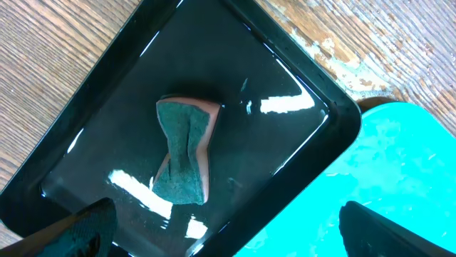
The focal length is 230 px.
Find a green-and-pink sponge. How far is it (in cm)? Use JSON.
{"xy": [183, 150], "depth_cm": 19.8}
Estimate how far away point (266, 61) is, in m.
0.206
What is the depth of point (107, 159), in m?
0.226
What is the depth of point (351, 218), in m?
0.088
